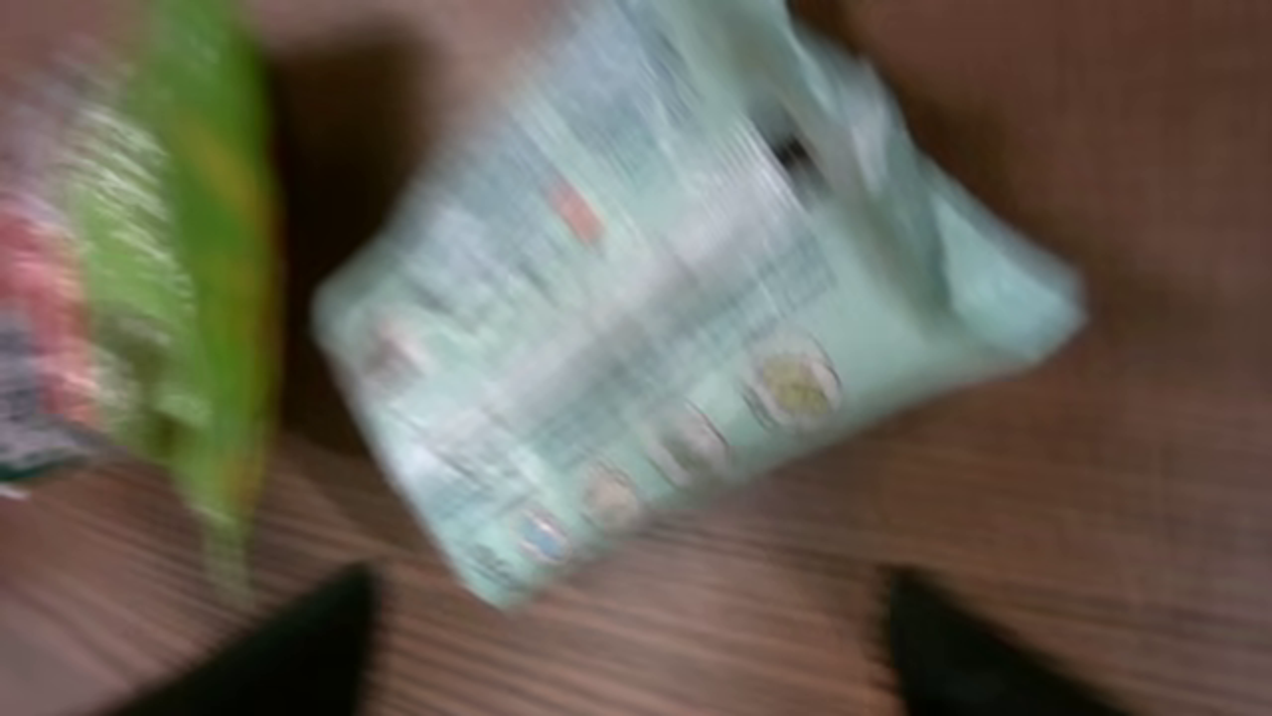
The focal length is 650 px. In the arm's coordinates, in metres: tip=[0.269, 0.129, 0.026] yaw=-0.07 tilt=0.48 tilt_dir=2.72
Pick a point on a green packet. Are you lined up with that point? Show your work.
Green packet: pixel (682, 277)
Spot straight below the gripper: (720, 480)
Error right in the picture ≈ 0.003 m
Error up in the picture ≈ 0.045 m
Picture right, in the arm's axes = (cos(yaw), sin(yaw)) = (cos(-0.07), sin(-0.07)) = (0.998, -0.070)
Picture up, in the arm's axes = (-sin(yaw), cos(yaw)) = (0.070, 0.998)
Move = error right × picture right + error up × picture up = 0.003 × (0.998, -0.070) + 0.045 × (0.070, 0.998) = (0.006, 0.045) m
Goal = tip + move = (0.269, 0.129) + (0.006, 0.045) = (0.275, 0.174) m
Length of the move = √(0.006² + 0.045²) = 0.045 m
Lined up (within 0.02 m)? 0.045 ≥ 0.02, so no
